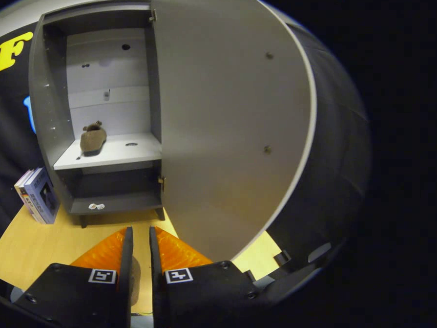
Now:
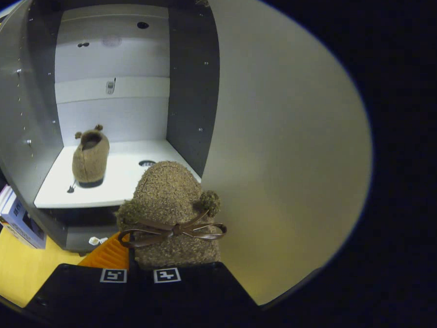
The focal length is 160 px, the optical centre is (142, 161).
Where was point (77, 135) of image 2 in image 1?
[84, 128]
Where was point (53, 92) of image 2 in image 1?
[67, 100]
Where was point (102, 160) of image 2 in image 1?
[100, 137]
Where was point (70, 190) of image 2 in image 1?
[78, 158]
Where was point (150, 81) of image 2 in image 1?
[134, 89]
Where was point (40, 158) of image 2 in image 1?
[59, 141]
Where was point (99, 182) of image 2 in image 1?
[98, 152]
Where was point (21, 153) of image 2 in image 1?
[48, 135]
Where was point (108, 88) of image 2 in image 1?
[105, 96]
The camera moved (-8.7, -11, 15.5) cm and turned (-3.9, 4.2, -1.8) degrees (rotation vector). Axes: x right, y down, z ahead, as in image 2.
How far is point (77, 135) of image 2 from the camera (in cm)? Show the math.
Match in image 1: (84, 128)
Lens distortion: too large to triangulate
Estimated depth ~ 37.5 cm
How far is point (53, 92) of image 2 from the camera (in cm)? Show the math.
Match in image 1: (67, 100)
Lens distortion: too large to triangulate
Estimated depth ~ 35.0 cm
